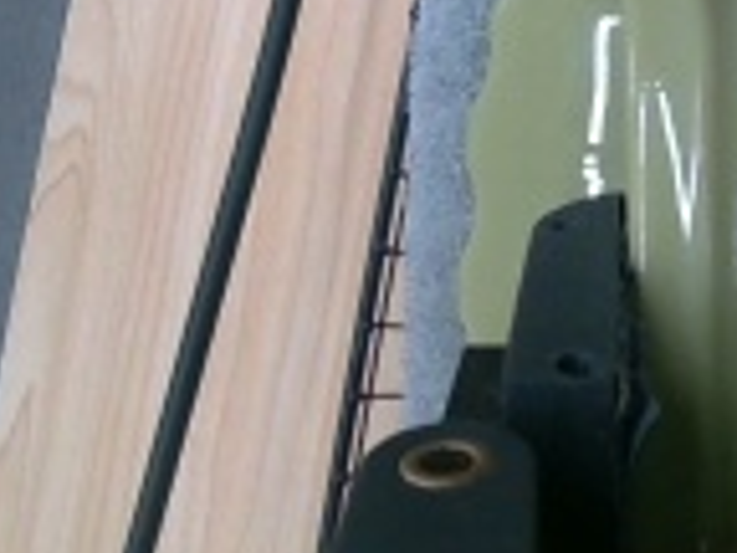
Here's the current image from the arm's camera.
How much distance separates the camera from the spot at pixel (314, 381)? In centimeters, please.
~30.8cm
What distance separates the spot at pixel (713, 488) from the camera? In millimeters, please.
~85mm
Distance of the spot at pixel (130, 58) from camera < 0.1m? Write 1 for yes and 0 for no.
0
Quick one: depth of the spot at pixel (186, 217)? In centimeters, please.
~34.3cm
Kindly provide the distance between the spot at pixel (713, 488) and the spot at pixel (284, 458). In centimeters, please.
~23.5cm
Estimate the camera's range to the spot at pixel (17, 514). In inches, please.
~15.1in
